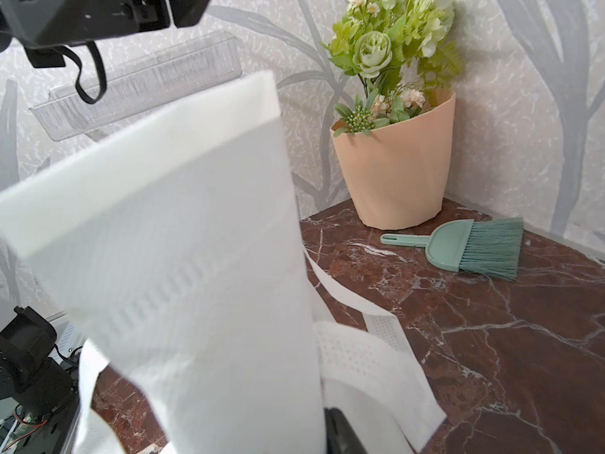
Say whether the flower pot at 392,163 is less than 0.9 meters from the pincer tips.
yes
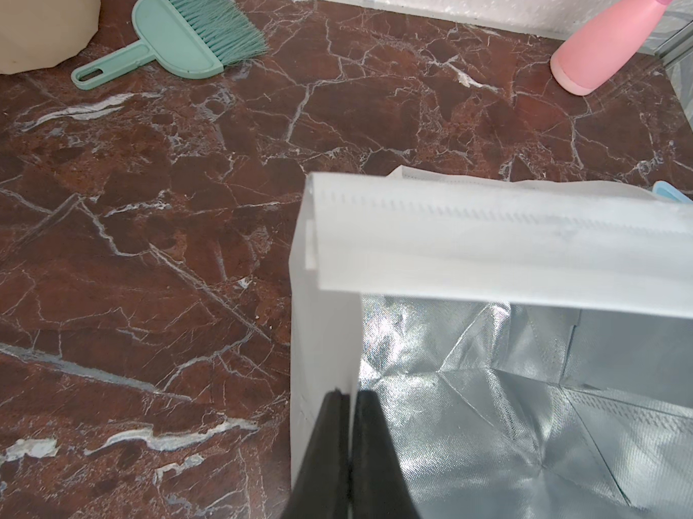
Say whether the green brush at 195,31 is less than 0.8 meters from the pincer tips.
yes
